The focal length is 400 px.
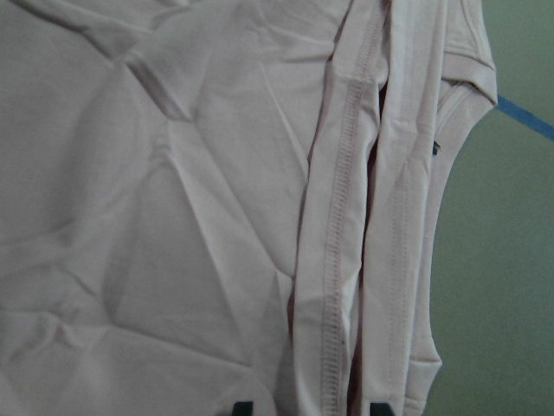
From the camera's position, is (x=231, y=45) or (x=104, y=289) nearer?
(x=104, y=289)

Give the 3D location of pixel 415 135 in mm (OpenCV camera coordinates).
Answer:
(73, -38, 212)

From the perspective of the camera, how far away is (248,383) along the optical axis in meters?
0.160

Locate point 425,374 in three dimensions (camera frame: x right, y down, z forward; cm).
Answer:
(6.8, 7.7, 18.4)

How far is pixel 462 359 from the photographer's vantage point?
197 millimetres

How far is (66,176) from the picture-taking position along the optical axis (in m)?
0.154

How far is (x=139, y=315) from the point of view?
15.3cm

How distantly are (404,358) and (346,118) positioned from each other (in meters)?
0.118

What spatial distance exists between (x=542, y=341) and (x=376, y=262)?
0.360ft

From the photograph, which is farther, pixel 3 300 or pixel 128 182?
pixel 128 182

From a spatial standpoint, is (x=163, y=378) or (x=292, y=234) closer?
(x=163, y=378)

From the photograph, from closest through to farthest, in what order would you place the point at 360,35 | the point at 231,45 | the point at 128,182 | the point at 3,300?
1. the point at 3,300
2. the point at 128,182
3. the point at 231,45
4. the point at 360,35

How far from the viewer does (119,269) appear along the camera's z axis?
0.154 meters

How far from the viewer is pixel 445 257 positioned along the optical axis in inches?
8.12

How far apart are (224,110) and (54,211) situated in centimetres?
8.1

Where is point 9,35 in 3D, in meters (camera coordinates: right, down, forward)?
(-0.107, -0.068, 0.159)

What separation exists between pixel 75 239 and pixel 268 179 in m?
0.082

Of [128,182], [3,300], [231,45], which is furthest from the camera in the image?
[231,45]

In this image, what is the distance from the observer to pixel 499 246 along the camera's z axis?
22.0 centimetres

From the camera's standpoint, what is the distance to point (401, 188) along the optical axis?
0.203 m

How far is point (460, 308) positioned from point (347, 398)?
7.5 cm

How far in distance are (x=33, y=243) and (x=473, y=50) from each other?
9.80 inches

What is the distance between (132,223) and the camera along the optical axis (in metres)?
0.159
